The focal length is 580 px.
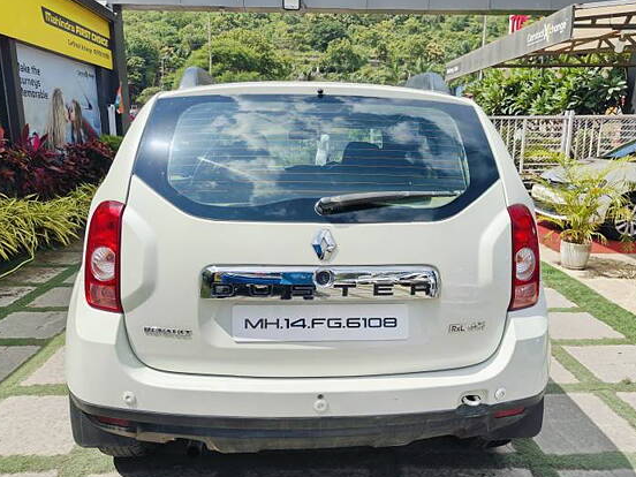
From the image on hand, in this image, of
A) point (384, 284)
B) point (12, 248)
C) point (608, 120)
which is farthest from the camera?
point (608, 120)

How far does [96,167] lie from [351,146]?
8773 millimetres

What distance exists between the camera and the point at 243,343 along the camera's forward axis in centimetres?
192

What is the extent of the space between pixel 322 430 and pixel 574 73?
18008mm

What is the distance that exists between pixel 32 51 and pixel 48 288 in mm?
5653

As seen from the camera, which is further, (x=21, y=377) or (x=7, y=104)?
(x=7, y=104)

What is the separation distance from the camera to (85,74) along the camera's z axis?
12.0m

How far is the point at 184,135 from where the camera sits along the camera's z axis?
2138 millimetres

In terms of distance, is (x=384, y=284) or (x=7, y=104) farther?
(x=7, y=104)

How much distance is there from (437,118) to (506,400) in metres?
1.09

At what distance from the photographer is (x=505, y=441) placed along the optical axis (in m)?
2.47

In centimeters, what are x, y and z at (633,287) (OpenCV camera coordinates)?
(308, 48, 563)

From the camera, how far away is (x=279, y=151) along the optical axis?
83.1 inches

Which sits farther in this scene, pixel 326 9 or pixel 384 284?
pixel 326 9

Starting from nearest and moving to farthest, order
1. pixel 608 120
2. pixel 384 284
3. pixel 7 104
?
pixel 384 284
pixel 7 104
pixel 608 120

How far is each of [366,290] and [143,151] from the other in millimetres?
942

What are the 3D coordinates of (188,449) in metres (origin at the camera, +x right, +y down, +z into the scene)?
(-0.55, 0.90, 2.45)

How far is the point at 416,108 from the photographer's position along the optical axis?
2284 millimetres

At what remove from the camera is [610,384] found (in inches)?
136

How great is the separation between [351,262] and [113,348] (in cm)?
85

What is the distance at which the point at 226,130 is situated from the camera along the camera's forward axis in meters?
2.17

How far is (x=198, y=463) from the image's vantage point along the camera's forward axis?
2.62 metres

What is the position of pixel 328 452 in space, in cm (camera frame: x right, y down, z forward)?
(5, 101, 271)
